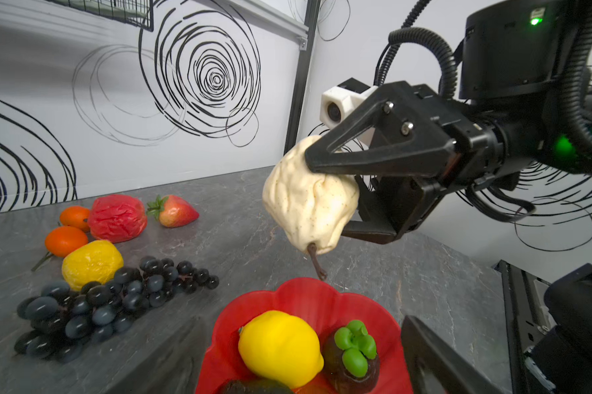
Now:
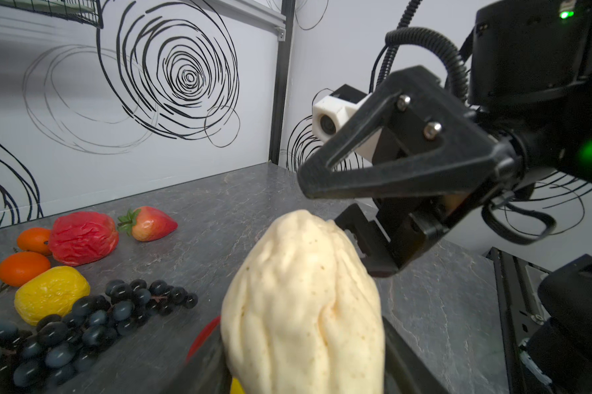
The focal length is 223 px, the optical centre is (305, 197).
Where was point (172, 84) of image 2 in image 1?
[201, 84]
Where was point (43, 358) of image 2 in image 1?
[90, 315]
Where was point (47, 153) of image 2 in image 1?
[86, 141]
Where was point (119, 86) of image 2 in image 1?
[154, 83]
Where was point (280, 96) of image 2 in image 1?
[298, 101]
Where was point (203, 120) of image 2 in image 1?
[225, 120]
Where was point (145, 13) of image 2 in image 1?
[182, 19]
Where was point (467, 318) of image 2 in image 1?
[473, 323]
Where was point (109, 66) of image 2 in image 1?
[147, 65]
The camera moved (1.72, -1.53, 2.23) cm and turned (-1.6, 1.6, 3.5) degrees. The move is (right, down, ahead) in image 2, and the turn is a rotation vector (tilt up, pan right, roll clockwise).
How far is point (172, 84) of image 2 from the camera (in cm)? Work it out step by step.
Same point in image 1: (201, 84)
Lens distortion: small, but non-square pixels can throw off triangulation
Estimated depth: about 53.8 cm
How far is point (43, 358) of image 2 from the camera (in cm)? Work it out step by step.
Same point in image 1: (90, 315)
Lens distortion: small, but non-square pixels can throw off triangulation
Estimated depth: about 19.0 cm
